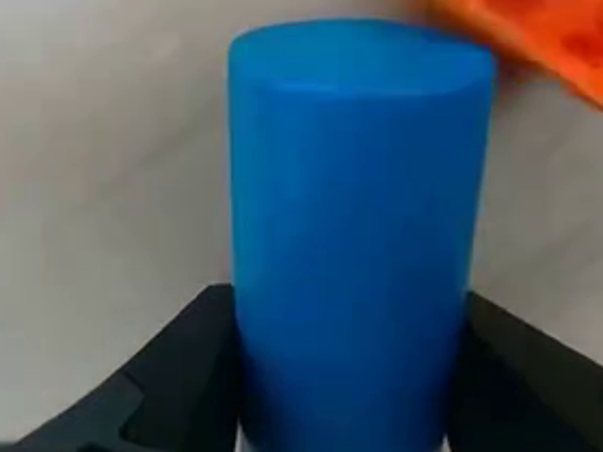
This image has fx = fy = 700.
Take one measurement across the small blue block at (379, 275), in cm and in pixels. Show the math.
Physical size ≈ 2.8 cm
Edge pixels: (232, 275), (467, 275)
Size in the image = 467 - 232 = 235 px
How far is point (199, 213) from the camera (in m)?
0.110
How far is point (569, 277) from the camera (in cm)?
11.9
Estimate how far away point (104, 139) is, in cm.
10.5
